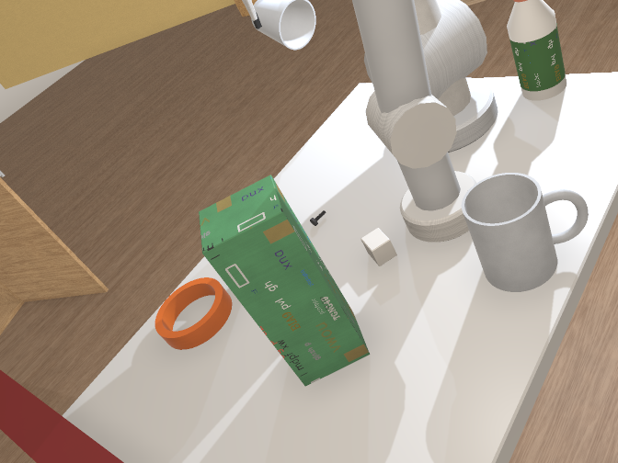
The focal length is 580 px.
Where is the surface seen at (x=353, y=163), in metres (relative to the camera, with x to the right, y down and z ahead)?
(0.067, -0.100, 0.855)

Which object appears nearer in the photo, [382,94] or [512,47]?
[382,94]

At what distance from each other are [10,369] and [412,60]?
1955 millimetres

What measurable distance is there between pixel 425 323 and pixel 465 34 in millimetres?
375

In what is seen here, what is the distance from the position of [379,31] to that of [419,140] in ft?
0.374

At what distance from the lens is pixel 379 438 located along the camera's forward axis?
0.510 meters

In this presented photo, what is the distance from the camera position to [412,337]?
57.5 cm

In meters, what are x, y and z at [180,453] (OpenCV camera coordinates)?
(-0.130, 0.227, 0.597)

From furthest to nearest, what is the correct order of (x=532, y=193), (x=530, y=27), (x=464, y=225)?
(x=530, y=27) > (x=464, y=225) > (x=532, y=193)

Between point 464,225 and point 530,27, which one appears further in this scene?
point 530,27

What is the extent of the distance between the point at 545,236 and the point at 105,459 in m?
0.428

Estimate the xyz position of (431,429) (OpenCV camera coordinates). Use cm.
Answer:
(10.6, 17.1, 49.4)

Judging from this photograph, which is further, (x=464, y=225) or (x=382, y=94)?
(x=464, y=225)

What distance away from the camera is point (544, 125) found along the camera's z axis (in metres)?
0.728

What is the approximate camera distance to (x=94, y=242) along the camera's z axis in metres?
2.454

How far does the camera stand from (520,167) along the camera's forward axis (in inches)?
27.17

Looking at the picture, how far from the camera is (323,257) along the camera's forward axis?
0.727 meters

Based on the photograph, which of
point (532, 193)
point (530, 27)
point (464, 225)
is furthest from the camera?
point (530, 27)

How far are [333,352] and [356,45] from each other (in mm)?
2470

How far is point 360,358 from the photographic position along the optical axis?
0.582 meters

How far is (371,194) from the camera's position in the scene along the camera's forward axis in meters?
0.781

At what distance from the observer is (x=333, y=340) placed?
0.560 m

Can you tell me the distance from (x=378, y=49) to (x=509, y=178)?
17.7cm
